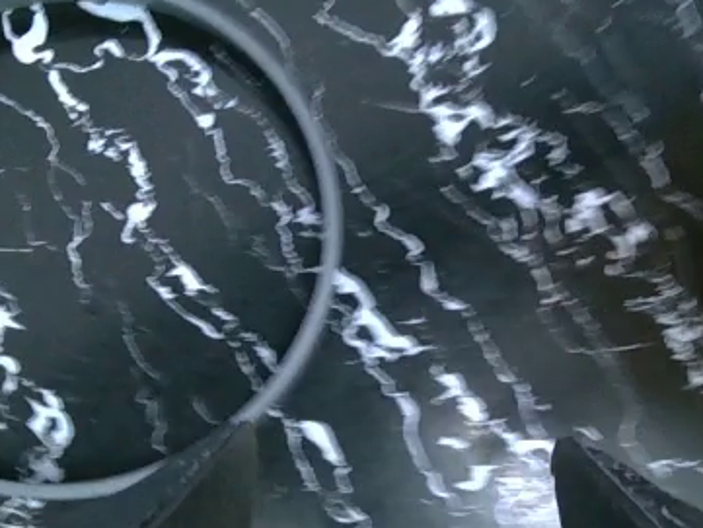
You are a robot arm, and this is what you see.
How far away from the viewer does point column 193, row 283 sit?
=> about 37.6 cm
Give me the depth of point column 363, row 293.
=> about 37.8 cm
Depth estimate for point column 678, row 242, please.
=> about 39.1 cm
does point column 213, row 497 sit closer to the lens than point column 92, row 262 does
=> yes
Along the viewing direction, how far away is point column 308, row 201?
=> about 38.7 cm
